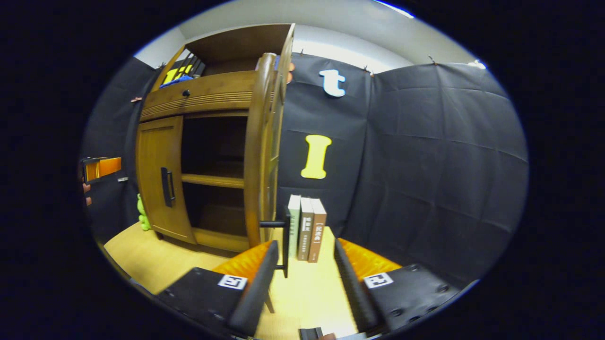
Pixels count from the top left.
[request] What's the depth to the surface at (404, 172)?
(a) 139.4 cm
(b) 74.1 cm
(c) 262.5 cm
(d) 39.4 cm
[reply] (b)
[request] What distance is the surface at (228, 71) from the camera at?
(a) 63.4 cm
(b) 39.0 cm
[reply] (a)
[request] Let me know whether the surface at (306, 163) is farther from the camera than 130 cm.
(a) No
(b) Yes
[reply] (a)
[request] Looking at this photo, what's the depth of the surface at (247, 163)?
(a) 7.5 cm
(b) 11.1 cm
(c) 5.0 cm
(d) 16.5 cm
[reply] (b)
